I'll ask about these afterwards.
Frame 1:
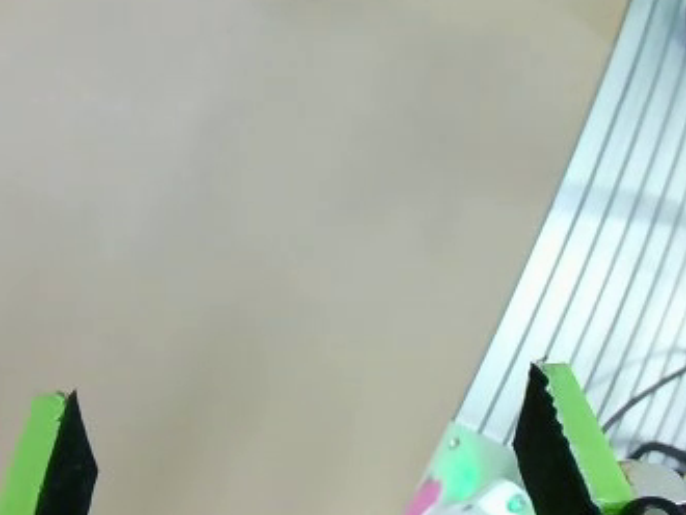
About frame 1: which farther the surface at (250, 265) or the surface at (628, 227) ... surface at (628, 227)
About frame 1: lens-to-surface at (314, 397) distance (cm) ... 39.0
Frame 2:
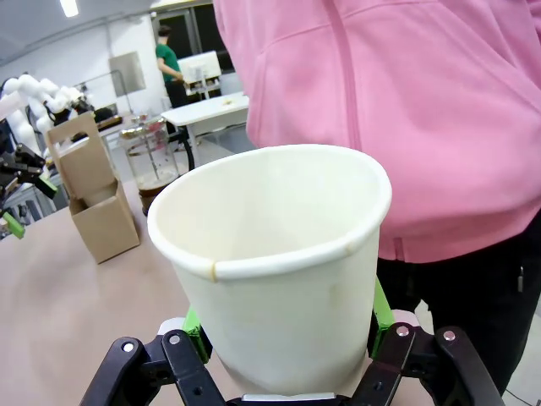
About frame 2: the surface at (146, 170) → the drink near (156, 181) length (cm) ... 2.5
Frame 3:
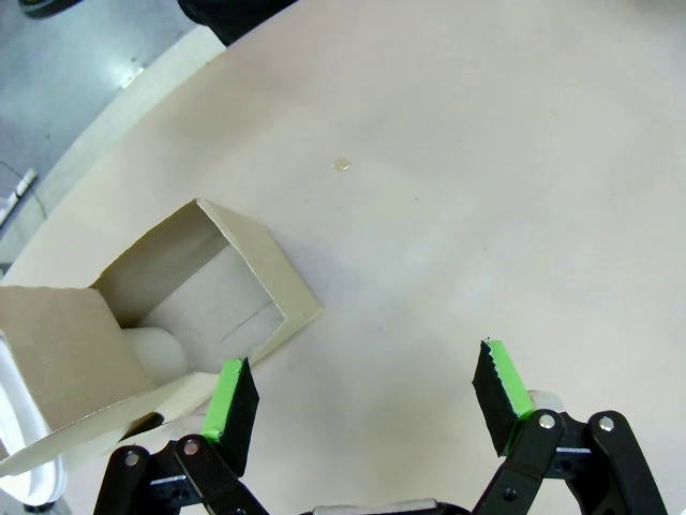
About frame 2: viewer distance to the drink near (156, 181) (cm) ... 48.2
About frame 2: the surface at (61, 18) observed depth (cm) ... 364.8
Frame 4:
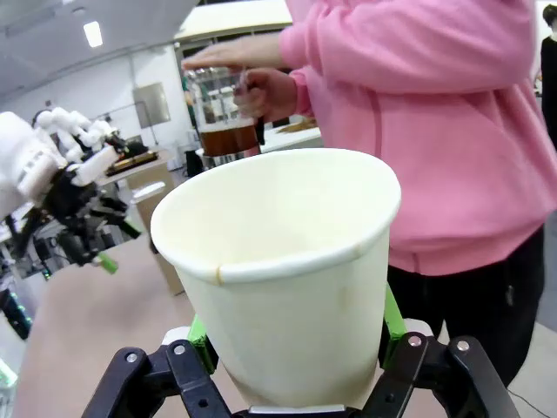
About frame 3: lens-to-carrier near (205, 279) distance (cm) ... 29.5
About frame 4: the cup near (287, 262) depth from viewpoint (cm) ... 6.5
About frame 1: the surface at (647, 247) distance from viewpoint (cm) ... 67.6
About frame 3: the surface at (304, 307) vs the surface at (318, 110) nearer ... surface at (304, 307)
